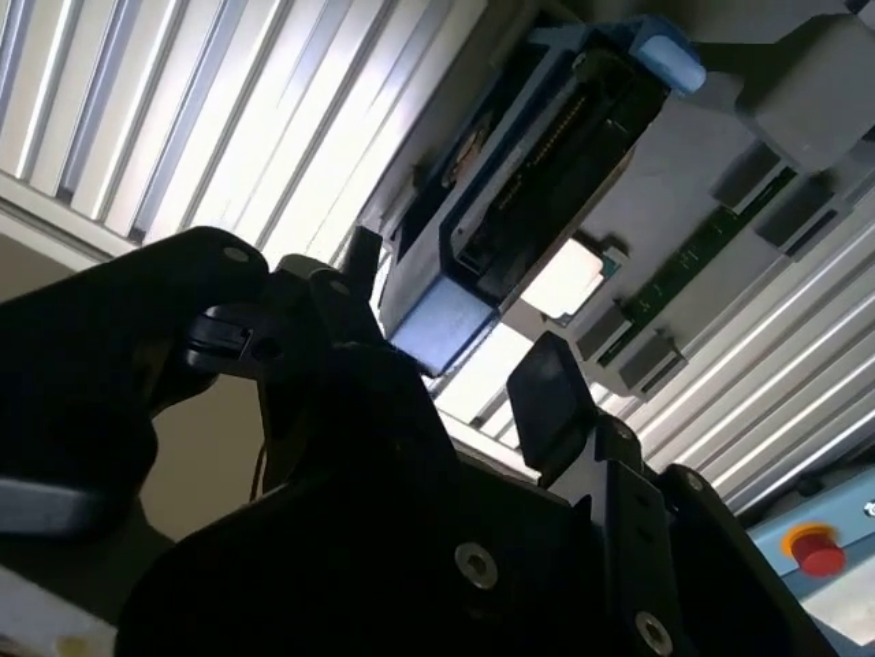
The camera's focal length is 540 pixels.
**Checking: how far is the red button at [818, 555] from the green strip at [725, 225]? Roughly is fine. Write numbers in words.**
twenty-five centimetres

**Quick check: width of the red button at [818, 555]? Roughly is fine. Write numbers in words.**
three centimetres

**Where along the depth axis is the red button at [818, 555], counting from the camera? Roughly is fine. Write numbers in words.**
thirty-six centimetres

